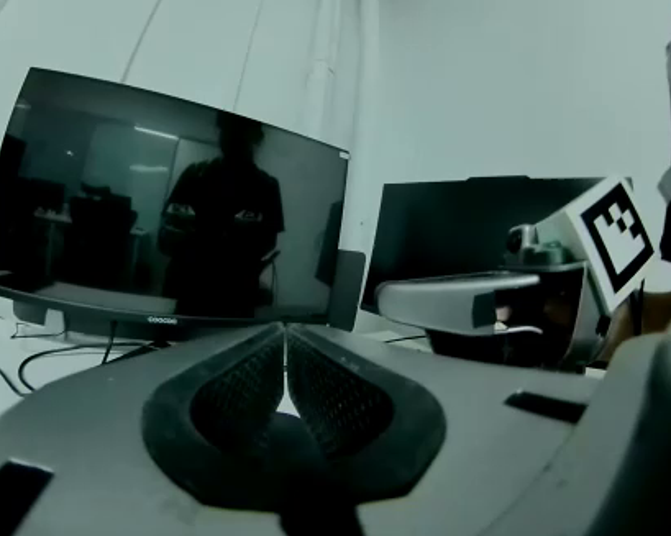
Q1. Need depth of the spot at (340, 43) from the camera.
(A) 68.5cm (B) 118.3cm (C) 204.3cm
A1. (A)

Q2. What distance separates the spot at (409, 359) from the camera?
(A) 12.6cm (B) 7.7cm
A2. (B)

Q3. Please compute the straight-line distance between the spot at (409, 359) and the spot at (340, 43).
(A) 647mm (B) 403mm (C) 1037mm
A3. (C)

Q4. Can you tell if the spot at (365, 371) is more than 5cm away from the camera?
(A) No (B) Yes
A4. (B)

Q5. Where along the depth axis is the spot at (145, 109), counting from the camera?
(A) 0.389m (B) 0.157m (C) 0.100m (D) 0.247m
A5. (D)

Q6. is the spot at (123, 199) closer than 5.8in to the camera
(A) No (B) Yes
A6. (A)

